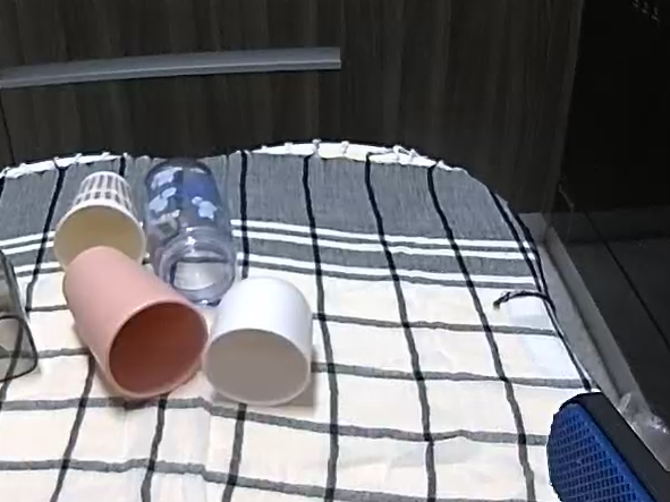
To grasp the white cup located at 259,355, what opening width is needed? Say it as you would aloud.
Answer:
six centimetres
What's the camera depth reading for the pink cup located at 145,334? Say it as you would aloud.
Answer:
forty-five centimetres
